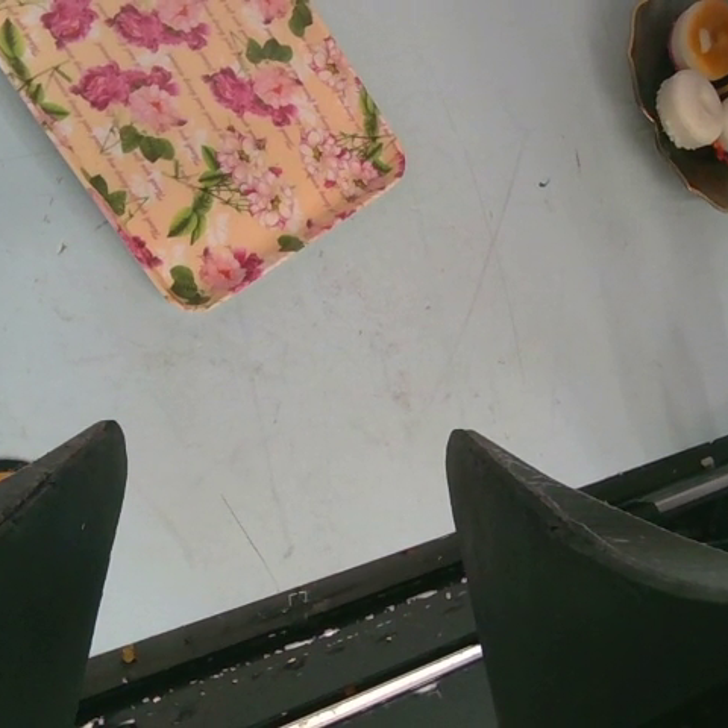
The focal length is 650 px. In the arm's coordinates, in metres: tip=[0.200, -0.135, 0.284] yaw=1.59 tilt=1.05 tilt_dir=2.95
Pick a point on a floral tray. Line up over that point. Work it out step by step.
Floral tray: pixel (208, 114)
Where the gripper would land: (136, 447)
Error right in the image ≈ 0.041 m
Error up in the image ≈ 0.224 m
Image right, in the arm's axes = (cos(yaw), sin(yaw)) = (cos(1.59), sin(1.59)) = (-0.019, 1.000)
Image up, in the arm's axes = (-sin(yaw), cos(yaw)) = (-1.000, -0.019)
Move = error right × image right + error up × image up = 0.041 × (-0.019, 1.000) + 0.224 × (-1.000, -0.019) = (-0.225, 0.037) m
New position = tip + move = (0.200, -0.135) + (-0.225, 0.037) = (-0.025, -0.098) m
Length of the move = √((-0.225)² + 0.037²) = 0.228 m
Lined up already (within 0.02 m)? 0.228 ≥ 0.02, so no
